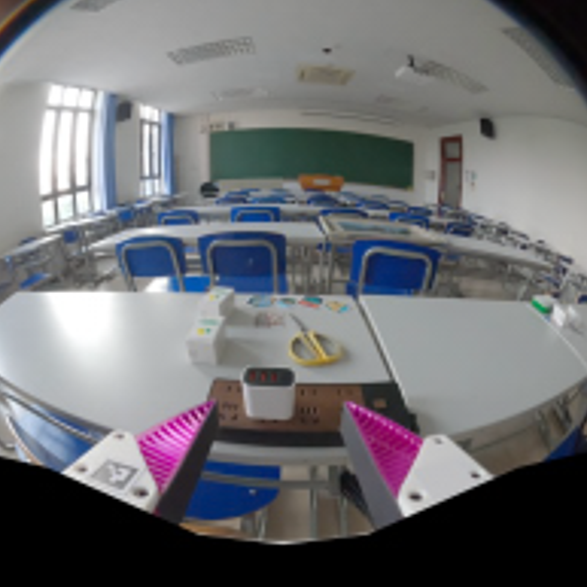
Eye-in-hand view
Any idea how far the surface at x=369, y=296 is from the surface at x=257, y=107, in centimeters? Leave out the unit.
701.9

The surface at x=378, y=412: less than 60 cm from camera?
Yes

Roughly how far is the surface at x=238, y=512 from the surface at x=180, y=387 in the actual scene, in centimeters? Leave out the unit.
33.9

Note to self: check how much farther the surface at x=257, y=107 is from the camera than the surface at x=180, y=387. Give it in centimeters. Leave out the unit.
527.2

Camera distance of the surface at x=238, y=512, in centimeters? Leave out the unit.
40.0

